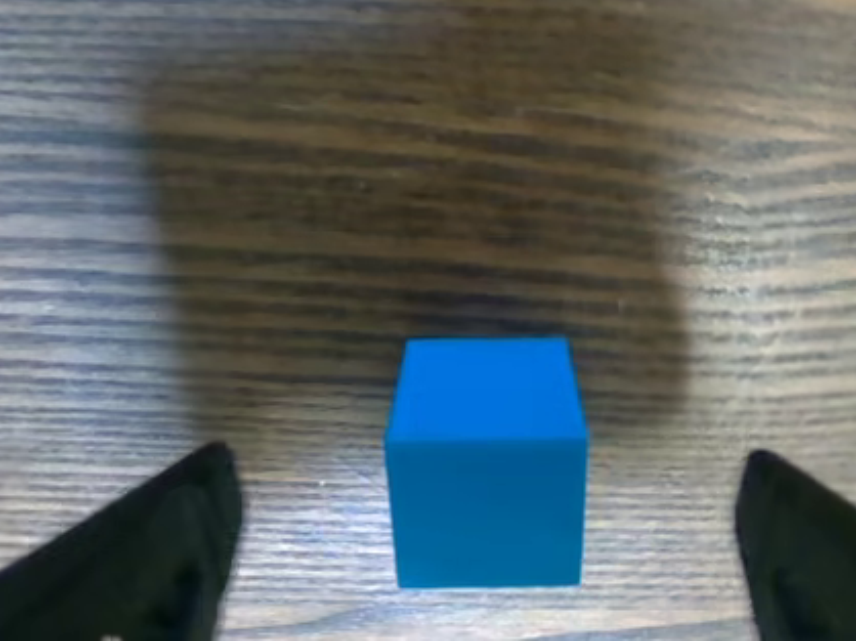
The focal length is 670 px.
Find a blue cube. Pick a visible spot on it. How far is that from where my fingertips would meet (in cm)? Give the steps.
Where the fingertips would meet: pixel (486, 485), depth ≈ 9.9 cm
Blue cube: pixel (484, 429), depth ≈ 8.5 cm
Forward = object depth - fingertip depth = 8.5 - 9.9 = -1.4 cm
Right of the fingertips ≈ 0.0 cm
Down from the fingertips ≈ -1.2 cm
Total distance = sqrt(forward^2 + right^2 + down^2) = sqrt((-1.4)^2 + 0.0^2 + (-1.2)^2) = 1.8 cm
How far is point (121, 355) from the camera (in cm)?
10.8
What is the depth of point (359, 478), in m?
0.117
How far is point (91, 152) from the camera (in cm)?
9.5
